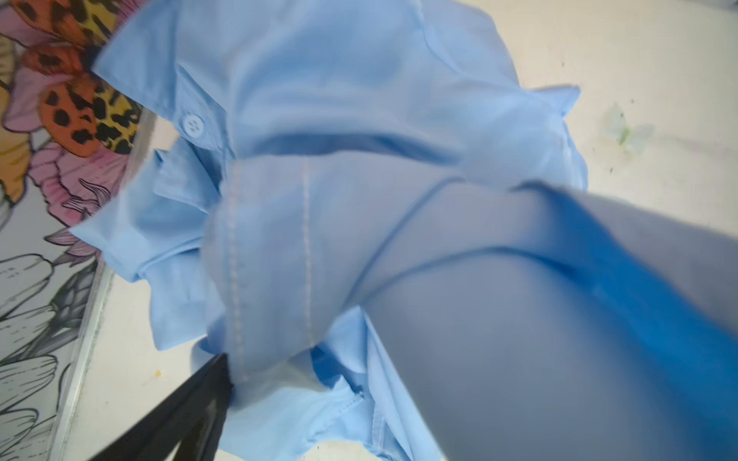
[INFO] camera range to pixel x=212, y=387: 3.1 inches
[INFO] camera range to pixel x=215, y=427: 3.2 inches
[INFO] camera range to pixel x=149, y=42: 5.5 inches
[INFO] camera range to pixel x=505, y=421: 2.8 inches
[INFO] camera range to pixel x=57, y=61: 7.5 inches
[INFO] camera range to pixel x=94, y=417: 8.0 inches
